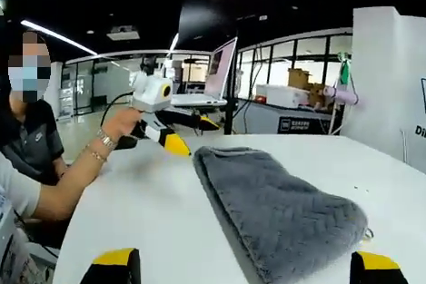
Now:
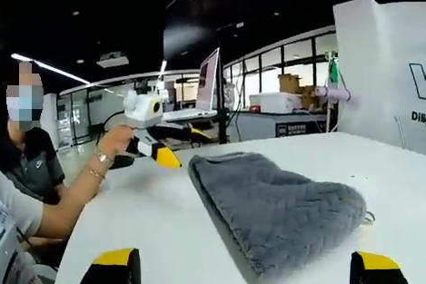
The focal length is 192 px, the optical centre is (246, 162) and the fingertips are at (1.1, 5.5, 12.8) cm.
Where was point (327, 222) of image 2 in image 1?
[332, 238]
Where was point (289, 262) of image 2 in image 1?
[295, 275]
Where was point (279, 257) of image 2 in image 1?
[286, 269]
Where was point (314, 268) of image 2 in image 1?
[318, 281]
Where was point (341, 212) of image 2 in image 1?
[346, 229]
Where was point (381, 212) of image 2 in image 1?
[379, 228]
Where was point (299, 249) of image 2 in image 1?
[305, 262]
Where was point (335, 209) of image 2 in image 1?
[340, 225]
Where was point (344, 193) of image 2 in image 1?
[349, 210]
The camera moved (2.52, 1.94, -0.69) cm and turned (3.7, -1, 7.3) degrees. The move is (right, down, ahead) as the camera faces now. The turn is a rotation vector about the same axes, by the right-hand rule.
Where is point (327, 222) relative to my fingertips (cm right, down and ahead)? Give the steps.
Match in image 1: (332, 238)
Lens distortion: too large to triangulate
Depth by eye ≈ 19.6 cm
Right of the camera ≈ 9.2 cm
Down from the camera ≈ 6.9 cm
Offset = (right, down, depth) − fingertips = (9.2, 6.9, 19.6) − (1.1, 5.5, 12.8) = (8.1, 1.4, 6.8) cm
Is that point where the fingertips would close? no
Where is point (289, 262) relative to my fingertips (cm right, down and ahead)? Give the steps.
Match in image 1: (295, 275)
Lens distortion: too large to triangulate
Depth by eye ≈ 16.3 cm
Right of the camera ≈ 4.1 cm
Down from the camera ≈ 9.7 cm
Offset = (right, down, depth) − fingertips = (4.1, 9.7, 16.3) − (1.1, 5.5, 12.8) = (3.0, 4.2, 3.5) cm
Is that point where the fingertips would close? no
